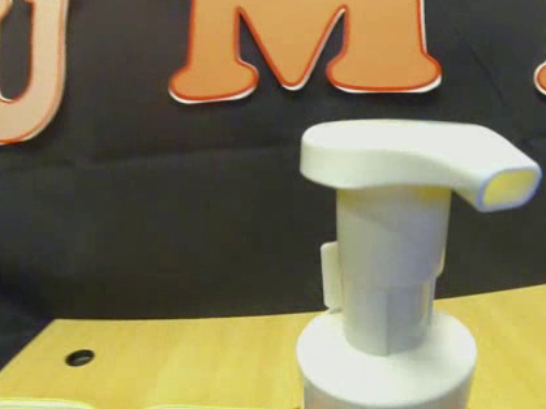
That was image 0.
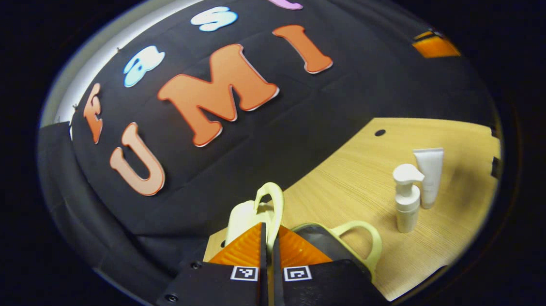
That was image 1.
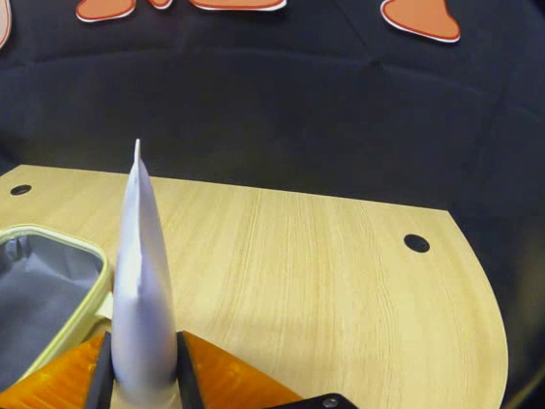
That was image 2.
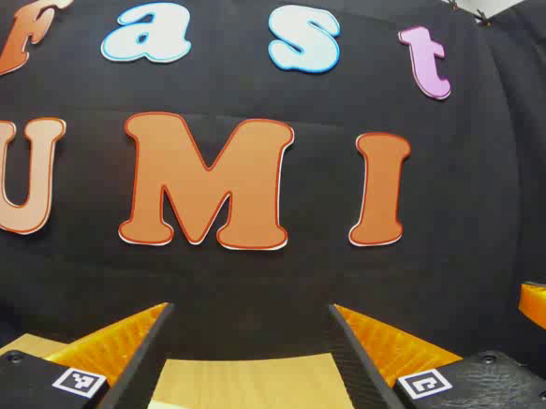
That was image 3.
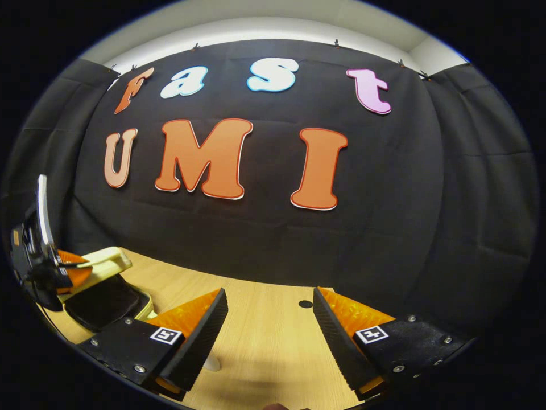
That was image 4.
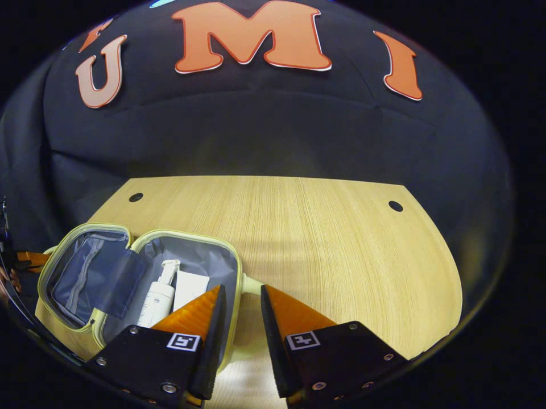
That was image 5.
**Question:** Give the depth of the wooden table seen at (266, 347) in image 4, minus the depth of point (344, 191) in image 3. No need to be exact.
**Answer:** -38 cm

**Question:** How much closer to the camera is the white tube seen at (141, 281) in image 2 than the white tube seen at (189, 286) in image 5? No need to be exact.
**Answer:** 15 cm

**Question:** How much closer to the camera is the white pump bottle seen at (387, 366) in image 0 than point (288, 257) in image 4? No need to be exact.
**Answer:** 53 cm

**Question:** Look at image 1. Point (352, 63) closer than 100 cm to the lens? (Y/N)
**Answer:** Y

